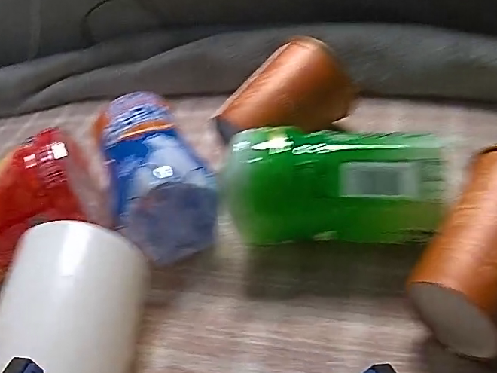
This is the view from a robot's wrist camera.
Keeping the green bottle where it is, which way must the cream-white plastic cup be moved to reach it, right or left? right
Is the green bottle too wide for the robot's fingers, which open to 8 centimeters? nope
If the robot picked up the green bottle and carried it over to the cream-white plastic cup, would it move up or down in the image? down
